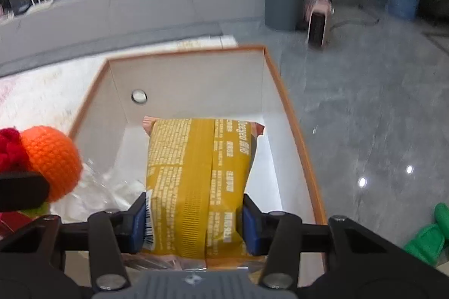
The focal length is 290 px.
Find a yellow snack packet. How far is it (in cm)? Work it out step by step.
Position in the image: (199, 161)
Endpoints: (146, 188), (244, 190)
Span in pixels = sqrt((244 - 146)^2 + (190 - 188)^2) = 98 px
Real span: about 4.2 cm
Distance from the camera = focal length * real span / span in pixels = 290 * 4.2 / 98 = 12.4 cm
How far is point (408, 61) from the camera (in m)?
1.247
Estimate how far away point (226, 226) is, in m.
0.111
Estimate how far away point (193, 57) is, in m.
0.349
